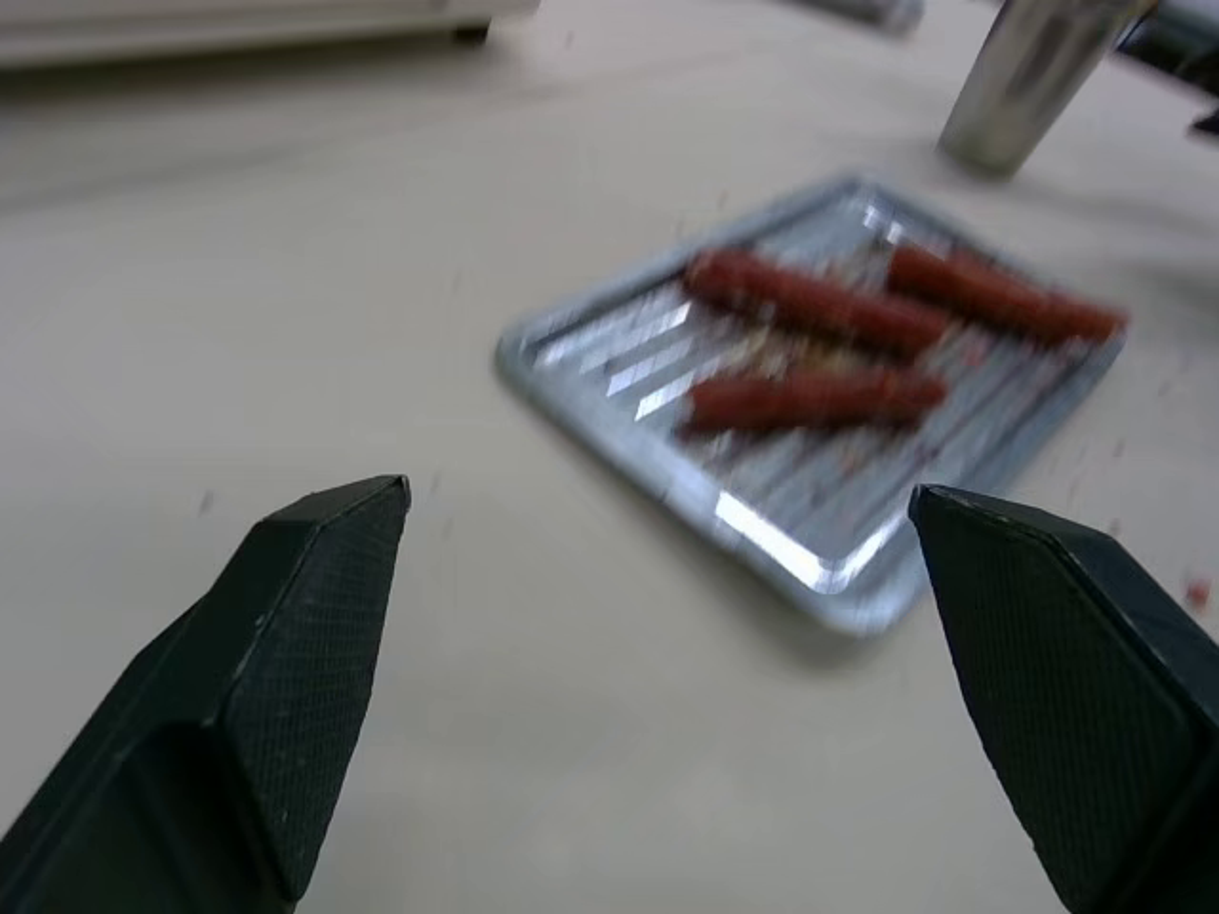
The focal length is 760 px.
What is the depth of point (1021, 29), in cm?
42.0
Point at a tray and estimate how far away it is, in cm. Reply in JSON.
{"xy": [806, 505], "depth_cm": 23.4}
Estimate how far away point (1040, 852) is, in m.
0.07
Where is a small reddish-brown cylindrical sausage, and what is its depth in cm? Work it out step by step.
Pixel: (738, 280)
Edge pixels: (691, 267), (937, 339)
Size in pixels = √((937 - 691)² + (339 - 267)²) = 256 px
Actual size ≈ 10.4 cm
Depth = focal length · actual size / size in pixels = 760 · 10.4 / 256 = 30.9 cm
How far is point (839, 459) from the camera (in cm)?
25.4
